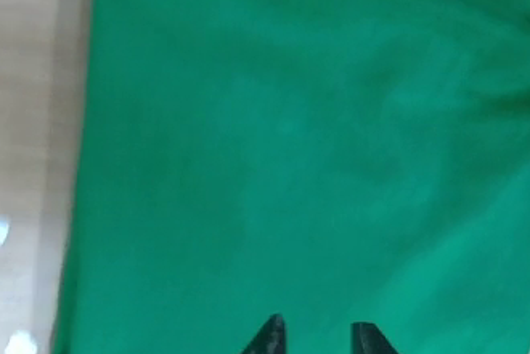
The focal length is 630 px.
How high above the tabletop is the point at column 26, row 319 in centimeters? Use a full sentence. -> The point at column 26, row 319 is 0.0 cm above the tabletop.
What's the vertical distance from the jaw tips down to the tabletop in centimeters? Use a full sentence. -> The tool tip's height over the tabletop is 9.4 cm.
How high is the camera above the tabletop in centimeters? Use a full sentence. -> The lens's height over the tabletop is 21.1 cm.
